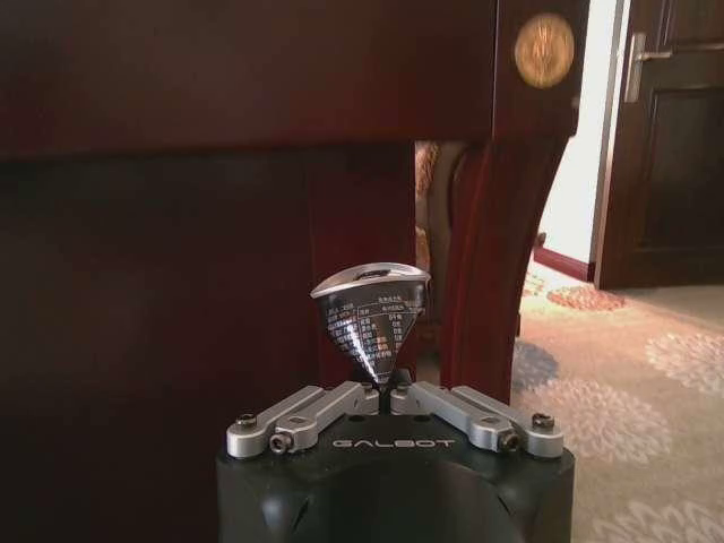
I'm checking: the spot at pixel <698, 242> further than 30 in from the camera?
yes

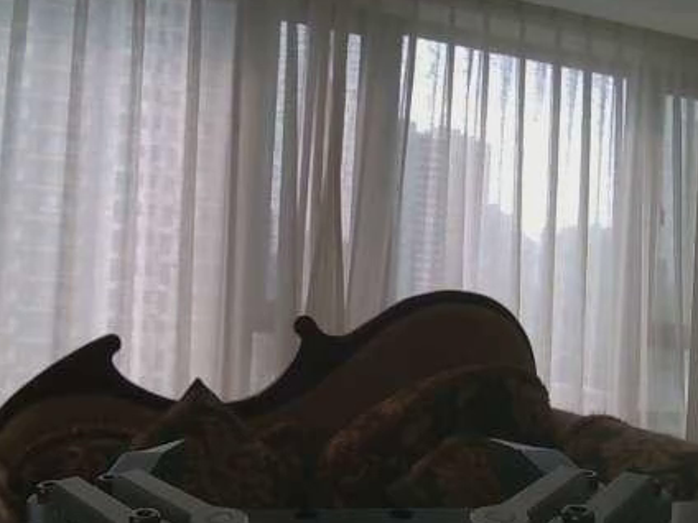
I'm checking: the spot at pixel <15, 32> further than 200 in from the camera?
no

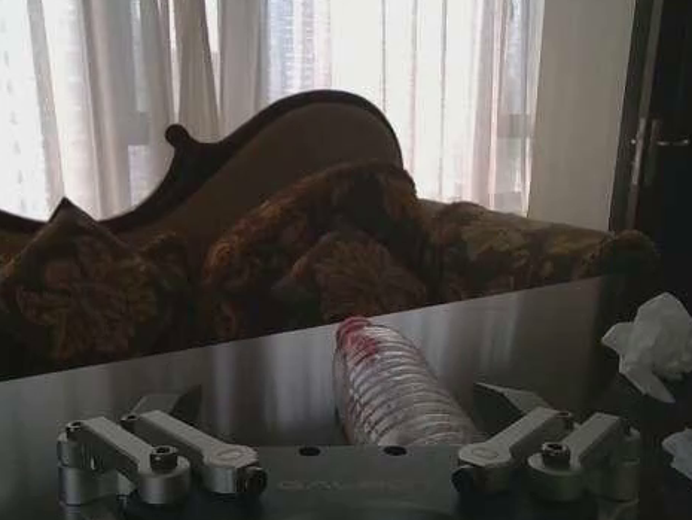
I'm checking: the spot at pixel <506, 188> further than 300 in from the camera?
no

